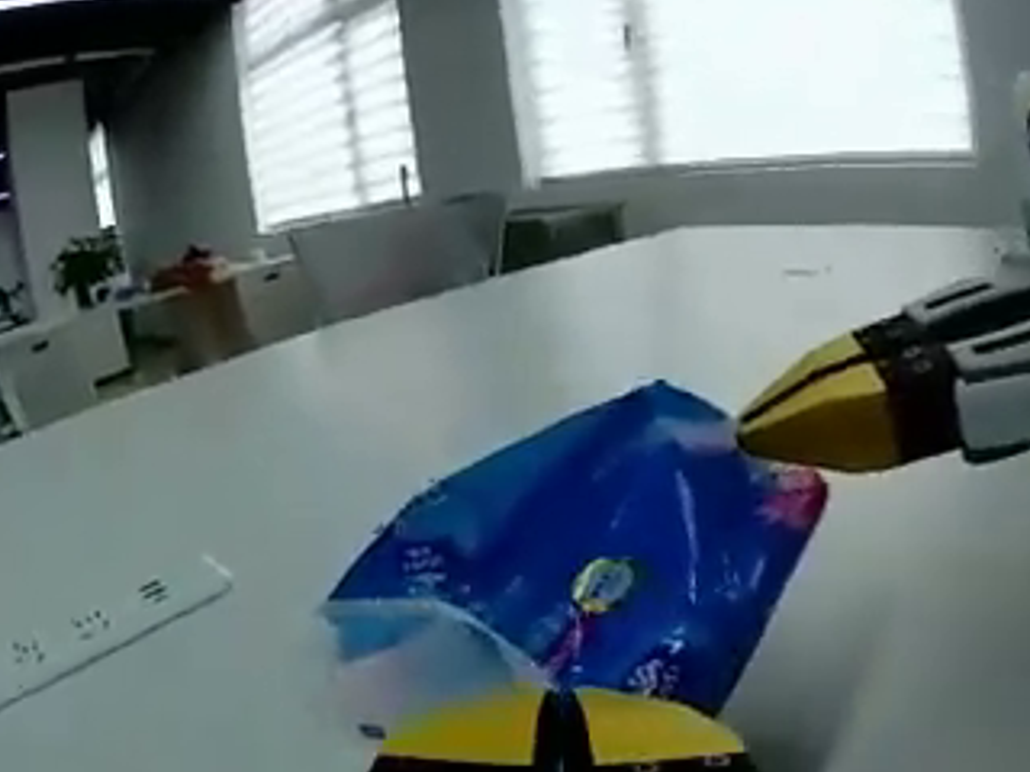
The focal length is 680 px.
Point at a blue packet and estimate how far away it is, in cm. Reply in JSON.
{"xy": [622, 545], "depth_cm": 17.0}
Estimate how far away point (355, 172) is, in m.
3.472
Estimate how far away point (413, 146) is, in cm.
308.6
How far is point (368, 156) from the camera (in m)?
3.380
